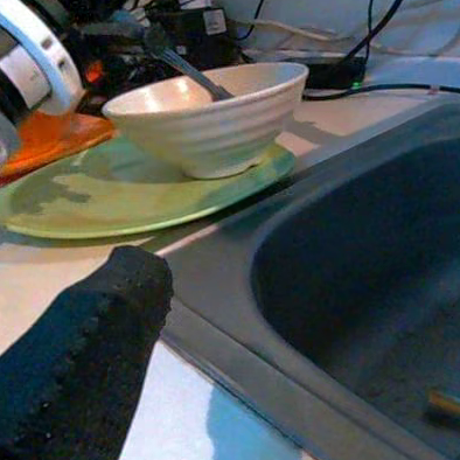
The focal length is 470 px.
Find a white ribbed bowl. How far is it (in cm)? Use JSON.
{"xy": [171, 118], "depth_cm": 30.4}
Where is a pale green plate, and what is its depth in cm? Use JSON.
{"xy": [111, 190], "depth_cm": 37.1}
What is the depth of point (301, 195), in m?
0.348
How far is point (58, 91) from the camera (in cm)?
23.0
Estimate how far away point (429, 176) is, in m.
0.431
